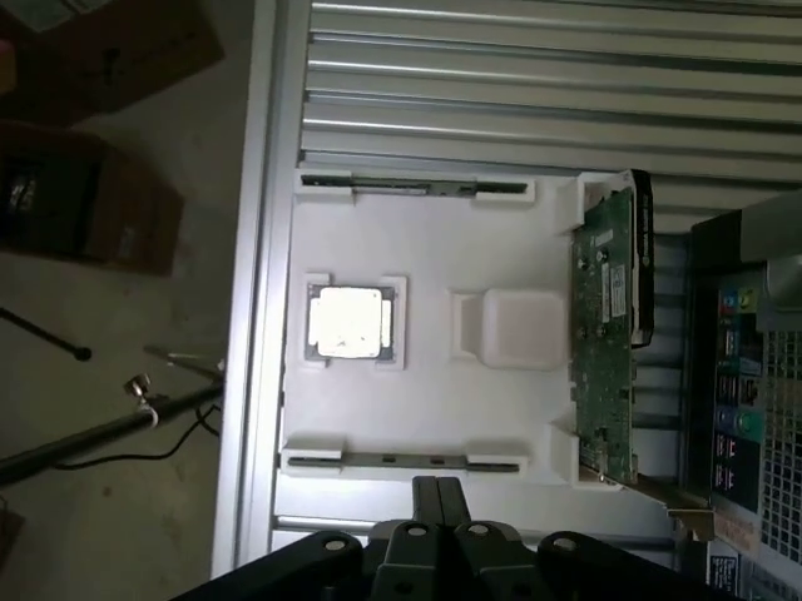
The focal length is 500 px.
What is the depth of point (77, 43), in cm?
98.7
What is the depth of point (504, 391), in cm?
30.9
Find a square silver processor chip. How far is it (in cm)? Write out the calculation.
Pixel: (348, 318)
Opposite edges: (307, 322), (391, 324)
Size in pixels = sqrt((391 - 307)^2 + (324 - 322)^2) = 84 px
True size: about 5.1 cm
Distance from the camera = focal length * true size / size in pixels = 500 * 5.1 / 84 = 30.4 cm
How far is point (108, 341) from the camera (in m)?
1.183
